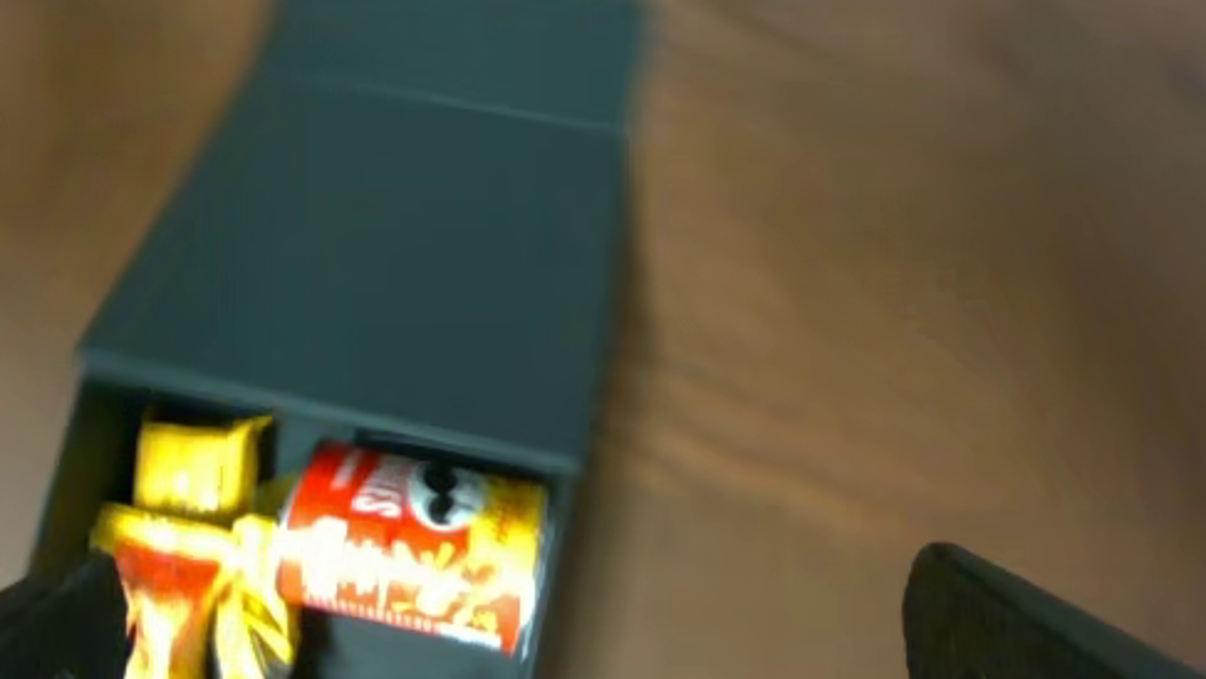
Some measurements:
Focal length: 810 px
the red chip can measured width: 0.063 metres
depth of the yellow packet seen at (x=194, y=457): 0.350 metres
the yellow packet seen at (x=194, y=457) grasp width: 0.050 metres
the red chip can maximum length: 0.098 metres
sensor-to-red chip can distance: 0.305 metres
